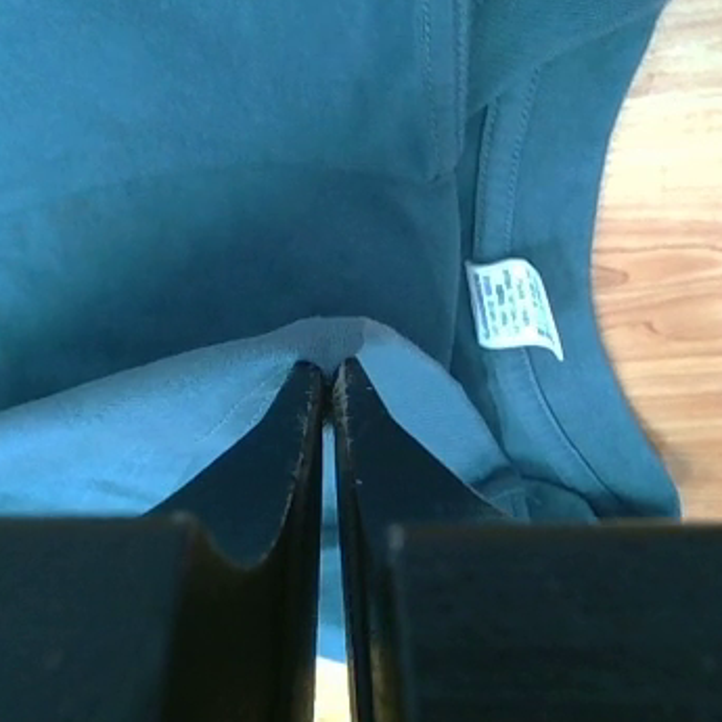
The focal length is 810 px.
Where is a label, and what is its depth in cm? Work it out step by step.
Pixel: (509, 306)
Edges: (475, 318), (550, 307)
Apparent span = √((550 - 475)² + (318 - 307)²) = 76 px
True span ≈ 2.1 cm
Distance = focal length · true span / apparent span = 810 · 2.1 / 76 = 22.4 cm
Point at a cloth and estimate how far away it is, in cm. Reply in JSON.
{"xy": [306, 61], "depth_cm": 19.4}
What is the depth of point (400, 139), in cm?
19.9
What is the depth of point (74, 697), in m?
0.03
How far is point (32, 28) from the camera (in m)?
0.20
